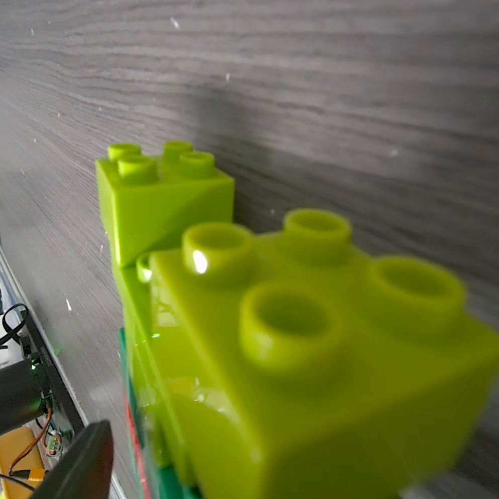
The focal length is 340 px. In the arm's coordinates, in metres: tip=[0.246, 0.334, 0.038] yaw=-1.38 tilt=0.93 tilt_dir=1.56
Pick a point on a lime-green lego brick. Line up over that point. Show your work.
Lime-green lego brick: pixel (139, 179)
Where the gripper would land: (211, 439)
Offset right in the picture ≈ -0.018 m
Offset up in the picture ≈ 0.067 m
Picture right, in the arm's axes = (cos(yaw), sin(yaw)) = (cos(-1.38), sin(-1.38)) = (0.190, -0.982)
Picture up, in the arm's axes = (-sin(yaw), cos(yaw)) = (0.982, 0.190)
Move = offset right × picture right + offset up × picture up = -0.018 × (0.190, -0.982) + 0.067 × (0.982, 0.190) = (0.062, 0.030) m
Target = tip + move = (0.246, 0.334) + (0.062, 0.030) = (0.308, 0.364) m
Distance to move = √(0.062² + 0.030²) = 0.069 m
Lined up to begin with (within 0.02 m)? 0.069 ≥ 0.02, so no
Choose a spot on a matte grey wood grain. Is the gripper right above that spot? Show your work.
Matte grey wood grain: pixel (465, 93)
Where the gripper would land: (211, 439)
Offset right in the picture ≈ 0.037 m
Offset up in the picture ≈ 0.082 m
Picture right, in the arm's axes = (cos(yaw), sin(yaw)) = (cos(-1.38), sin(-1.38)) = (0.190, -0.982)
Picture up, in the arm's axes = (-sin(yaw), cos(yaw)) = (0.982, 0.190)
Move = offset right × picture right + offset up × picture up = 0.037 × (0.190, -0.982) + 0.082 × (0.982, 0.190) = (0.088, -0.021) m
Target = tip + move = (0.246, 0.334) + (0.088, -0.021) = (0.334, 0.313) m
Distance to move = √(0.088² + (-0.021)²) = 0.090 m
Lined up (within 0.02 m)? 0.090 ≥ 0.02, so no
